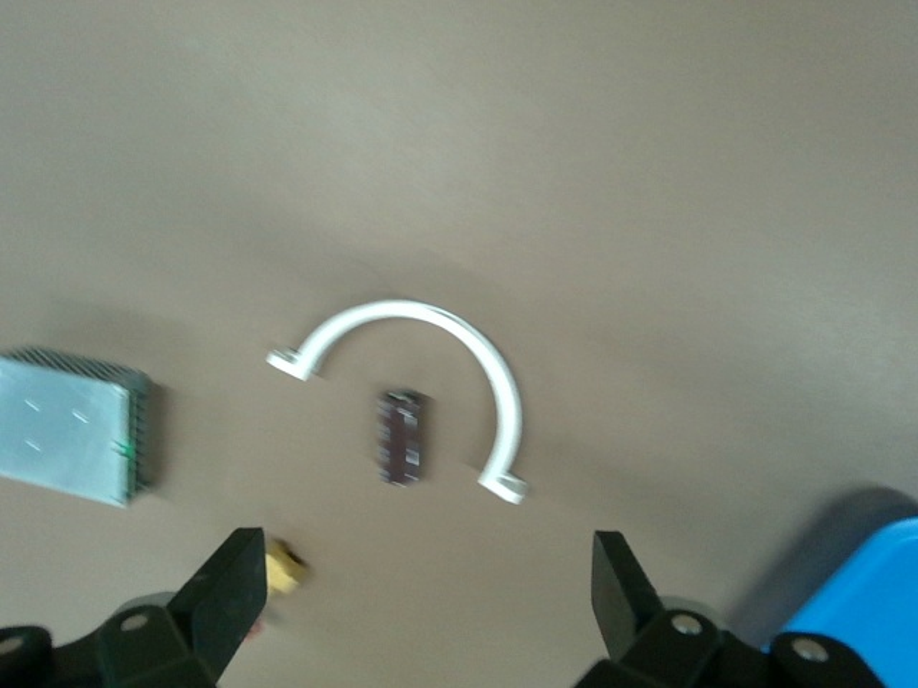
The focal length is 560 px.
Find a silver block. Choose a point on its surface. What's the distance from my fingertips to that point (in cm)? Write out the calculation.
Where the fingertips would meet: at (428, 560), depth ≈ 16.4 cm
Silver block: at (72, 424), depth ≈ 41.4 cm
Forward = object depth - fingertip depth = 41.4 - 16.4 = 25.0 cm
Right of the fingertips ≈ -28.4 cm
Down from the fingertips ≈ -0.6 cm
Distance = sqrt(forward^2 + right^2 + down^2) = sqrt(25.0^2 + (-28.4)^2 + (-0.6)^2) = 37.8 cm
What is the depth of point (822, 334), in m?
0.349
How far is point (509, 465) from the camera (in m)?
0.393
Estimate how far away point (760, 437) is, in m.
0.367
